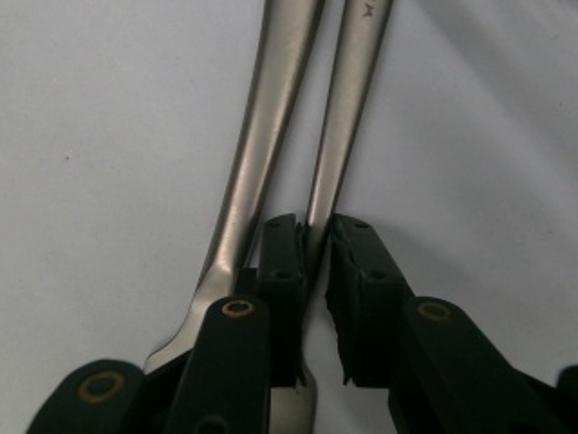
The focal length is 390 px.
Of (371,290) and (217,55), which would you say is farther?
(217,55)

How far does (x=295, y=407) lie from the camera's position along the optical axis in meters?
0.101

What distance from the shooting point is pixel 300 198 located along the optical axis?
10.6 cm

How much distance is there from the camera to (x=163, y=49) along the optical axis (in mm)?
107

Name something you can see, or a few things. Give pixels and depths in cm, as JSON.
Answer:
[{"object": "knife", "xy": [271, 109], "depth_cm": 10.4}, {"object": "fork", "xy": [347, 109], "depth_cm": 10.5}]

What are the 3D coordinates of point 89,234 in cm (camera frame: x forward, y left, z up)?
(11.1, 5.8, -0.5)

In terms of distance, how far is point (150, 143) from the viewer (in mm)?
109

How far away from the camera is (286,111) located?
0.342ft

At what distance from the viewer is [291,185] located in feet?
0.355

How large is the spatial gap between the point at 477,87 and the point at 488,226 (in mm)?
37

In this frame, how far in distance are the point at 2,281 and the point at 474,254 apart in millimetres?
135

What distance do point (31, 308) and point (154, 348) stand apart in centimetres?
3.9

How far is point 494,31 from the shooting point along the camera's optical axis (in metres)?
0.104

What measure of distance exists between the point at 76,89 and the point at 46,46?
1.5cm

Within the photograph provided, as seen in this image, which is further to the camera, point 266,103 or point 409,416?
point 266,103

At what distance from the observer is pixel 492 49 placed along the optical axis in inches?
4.11

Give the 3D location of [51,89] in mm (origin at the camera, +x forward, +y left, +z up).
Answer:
(109, 68, 36)
